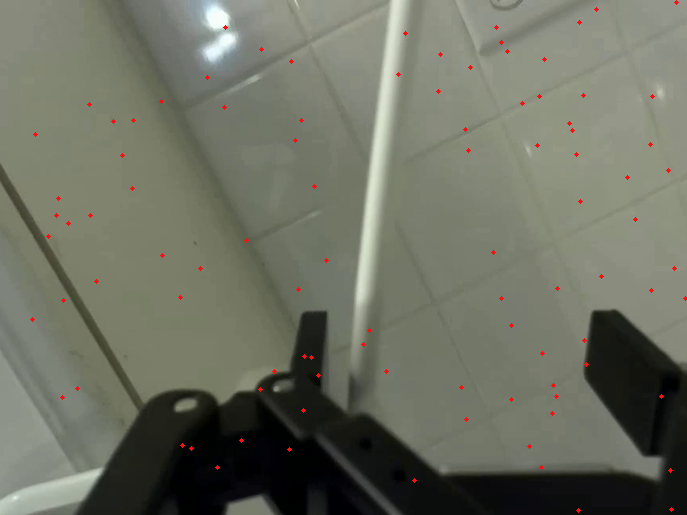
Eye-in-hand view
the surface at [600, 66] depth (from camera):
0.445 meters
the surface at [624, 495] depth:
0.088 meters
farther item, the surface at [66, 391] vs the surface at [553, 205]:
the surface at [553, 205]
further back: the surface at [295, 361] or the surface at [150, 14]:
the surface at [150, 14]
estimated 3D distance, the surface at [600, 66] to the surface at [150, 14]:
0.338 meters
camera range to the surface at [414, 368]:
0.473 meters
